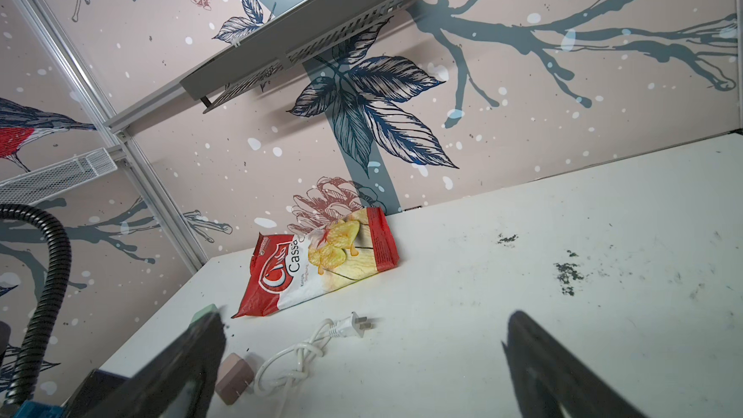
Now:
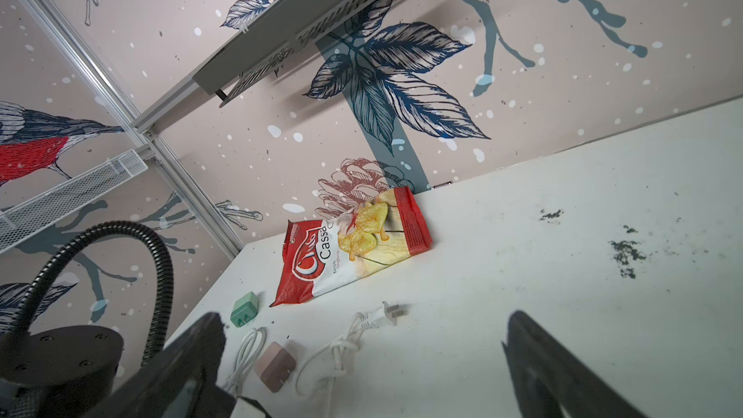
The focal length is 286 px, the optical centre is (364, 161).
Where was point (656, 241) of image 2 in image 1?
[592, 264]
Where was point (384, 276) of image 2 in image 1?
[351, 291]
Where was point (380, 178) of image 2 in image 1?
[354, 198]
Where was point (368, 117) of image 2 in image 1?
[347, 138]
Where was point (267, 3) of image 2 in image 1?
[260, 23]
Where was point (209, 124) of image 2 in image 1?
[187, 130]
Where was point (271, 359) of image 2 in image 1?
[228, 370]
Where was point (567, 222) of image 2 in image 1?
[521, 246]
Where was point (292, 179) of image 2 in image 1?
[267, 193]
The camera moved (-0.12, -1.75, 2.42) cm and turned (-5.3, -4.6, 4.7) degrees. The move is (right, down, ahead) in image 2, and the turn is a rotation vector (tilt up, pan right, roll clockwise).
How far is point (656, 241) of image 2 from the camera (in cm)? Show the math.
Same point in image 1: (592, 264)
Lens distortion: small
Without the rotation = (592, 264) rotated by (5.3, 4.6, -4.7) degrees = (632, 221)
Shift in x = 632 - 656 = -24 px
Pixels from centre = 632 - 364 = 268 px
Depth = (focal length * move right - pixels from centre * move ahead) / shift = (286 * (-0.12) - 268 * 2.42) / (-24) = (-34.32 - 648.56) / (-24) = -682.88 / (-24) = 28.5 cm
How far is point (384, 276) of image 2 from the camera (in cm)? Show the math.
Same point in image 1: (351, 291)
Lens distortion: small, but non-square pixels can throw off triangulation
Estimated depth ≈ 44.6 cm
